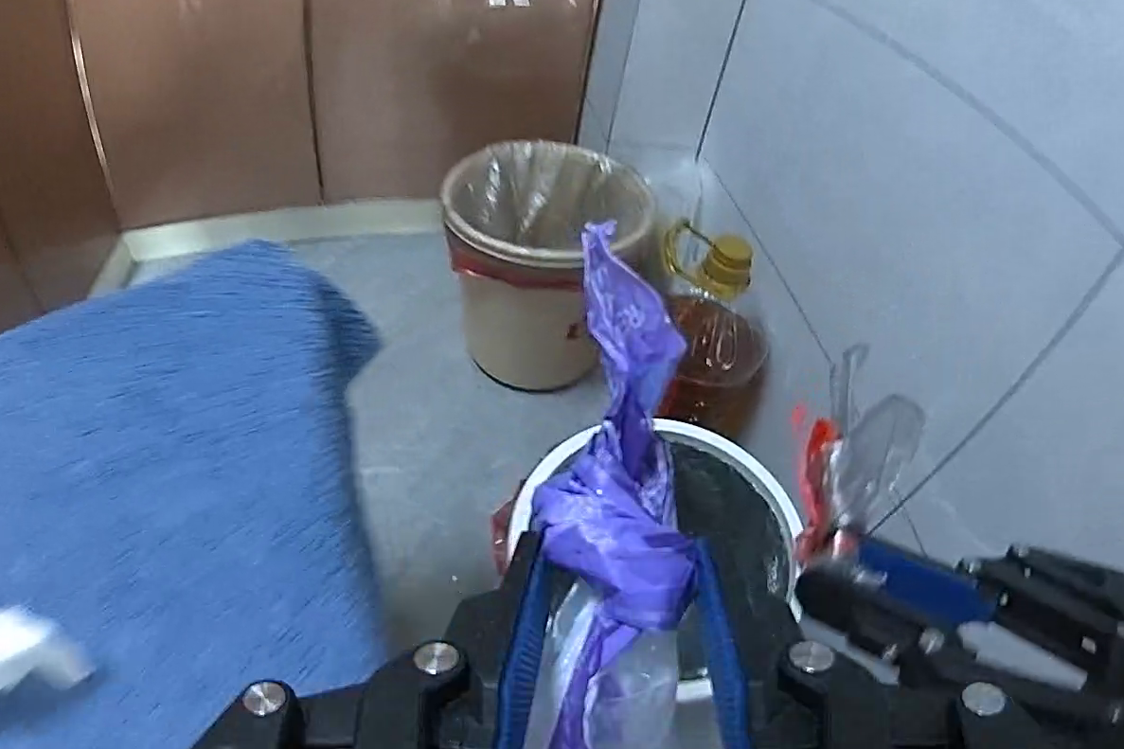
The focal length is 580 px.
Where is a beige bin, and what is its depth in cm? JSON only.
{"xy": [519, 204], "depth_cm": 77.7}
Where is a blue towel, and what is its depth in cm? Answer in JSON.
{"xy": [135, 469], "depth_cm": 19.1}
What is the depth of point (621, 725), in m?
0.10
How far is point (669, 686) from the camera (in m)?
0.11
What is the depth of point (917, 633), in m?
0.13
